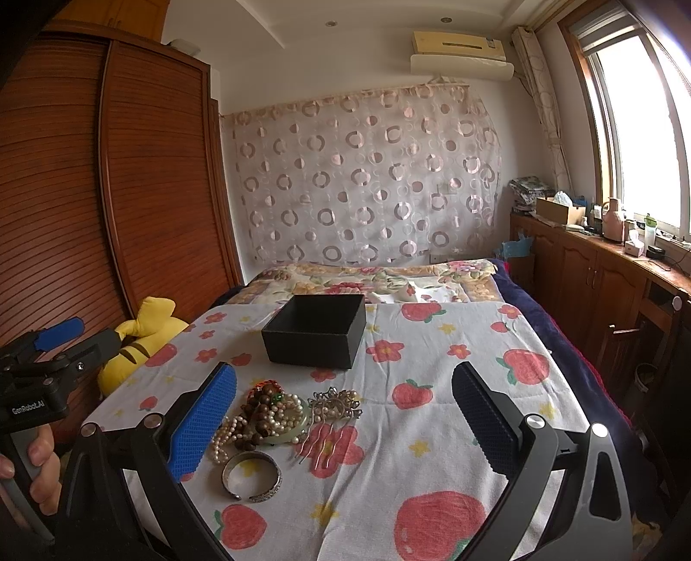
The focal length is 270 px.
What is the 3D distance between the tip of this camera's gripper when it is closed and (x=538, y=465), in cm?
10.0

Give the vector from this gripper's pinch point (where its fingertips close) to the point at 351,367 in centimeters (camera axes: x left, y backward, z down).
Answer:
(-0.9, -21.8, 6.6)

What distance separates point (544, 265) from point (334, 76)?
86.18 inches

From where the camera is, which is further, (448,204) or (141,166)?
(448,204)

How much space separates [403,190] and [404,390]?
1967 millimetres

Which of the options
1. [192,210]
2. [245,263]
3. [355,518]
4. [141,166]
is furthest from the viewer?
[245,263]

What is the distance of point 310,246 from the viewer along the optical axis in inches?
89.93

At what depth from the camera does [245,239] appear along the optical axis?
2.343 m

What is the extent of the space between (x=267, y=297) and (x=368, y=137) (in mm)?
1511

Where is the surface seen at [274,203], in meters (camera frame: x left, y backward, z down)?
(0.604, -2.177, -0.765)

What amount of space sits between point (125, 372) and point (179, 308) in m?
0.565

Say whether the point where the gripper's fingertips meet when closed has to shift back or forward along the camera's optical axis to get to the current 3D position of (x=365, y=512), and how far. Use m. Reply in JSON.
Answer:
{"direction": "forward", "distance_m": 0.034}

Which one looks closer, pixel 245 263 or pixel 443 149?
pixel 443 149

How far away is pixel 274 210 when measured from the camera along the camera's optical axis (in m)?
2.201

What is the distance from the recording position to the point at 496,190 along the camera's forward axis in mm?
1827

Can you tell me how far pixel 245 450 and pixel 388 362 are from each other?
0.715ft

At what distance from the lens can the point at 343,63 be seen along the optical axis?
162.3cm

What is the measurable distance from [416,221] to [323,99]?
129.5 centimetres

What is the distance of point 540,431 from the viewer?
5.3 cm

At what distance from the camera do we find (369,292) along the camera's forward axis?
123.7 cm

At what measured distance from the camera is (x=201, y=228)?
1.178m

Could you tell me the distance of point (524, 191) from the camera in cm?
164.8

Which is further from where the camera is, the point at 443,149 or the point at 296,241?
the point at 296,241

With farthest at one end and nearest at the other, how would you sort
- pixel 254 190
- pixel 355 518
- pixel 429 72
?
pixel 254 190 → pixel 429 72 → pixel 355 518

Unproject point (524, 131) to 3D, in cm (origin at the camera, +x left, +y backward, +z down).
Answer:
(-154.1, -157.0, -136.3)

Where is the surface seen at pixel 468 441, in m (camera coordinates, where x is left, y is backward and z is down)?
(-0.124, -0.214, 0.150)

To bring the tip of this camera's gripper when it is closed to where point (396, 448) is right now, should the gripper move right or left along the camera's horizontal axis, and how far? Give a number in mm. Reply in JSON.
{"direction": "right", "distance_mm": 50}
